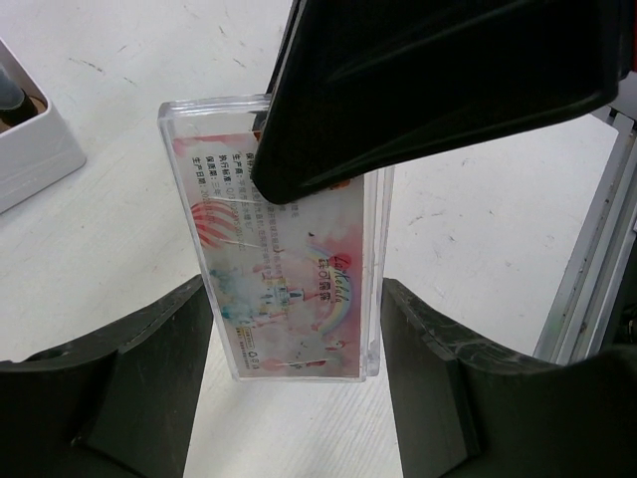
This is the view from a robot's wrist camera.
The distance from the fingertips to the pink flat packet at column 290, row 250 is 29 mm.
